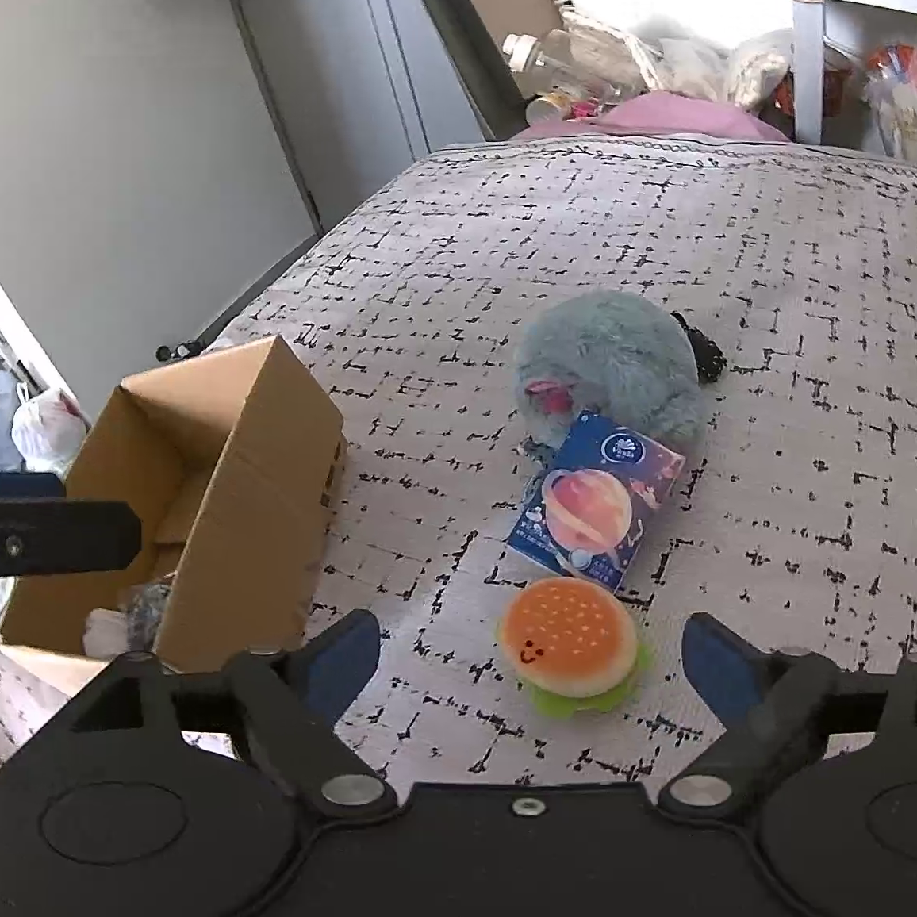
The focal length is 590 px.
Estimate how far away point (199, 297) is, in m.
1.377
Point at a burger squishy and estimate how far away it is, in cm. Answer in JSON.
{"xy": [572, 645], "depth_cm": 22.2}
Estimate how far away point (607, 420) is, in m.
0.266
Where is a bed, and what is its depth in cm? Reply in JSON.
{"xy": [830, 288], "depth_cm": 37.3}
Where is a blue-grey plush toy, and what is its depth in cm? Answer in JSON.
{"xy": [608, 359], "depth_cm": 26.6}
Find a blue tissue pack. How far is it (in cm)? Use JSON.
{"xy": [596, 510], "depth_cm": 25.5}
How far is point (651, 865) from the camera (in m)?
0.046
